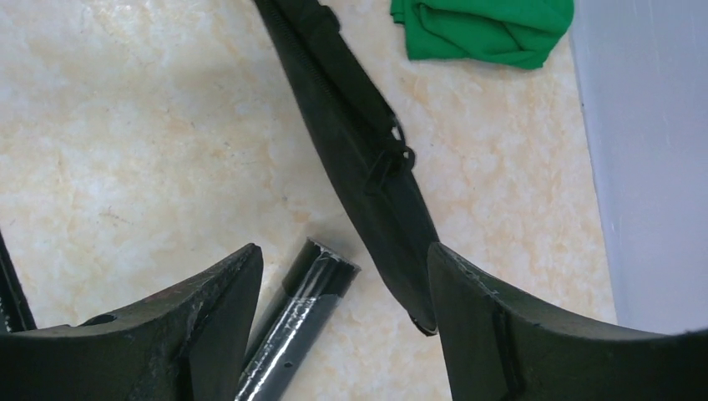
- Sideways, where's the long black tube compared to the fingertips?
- Roughly 4.9 cm left for the long black tube.
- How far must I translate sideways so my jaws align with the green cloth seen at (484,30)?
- Roughly 16.2 cm right.
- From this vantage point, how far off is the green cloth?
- Depth: 43.0 cm.
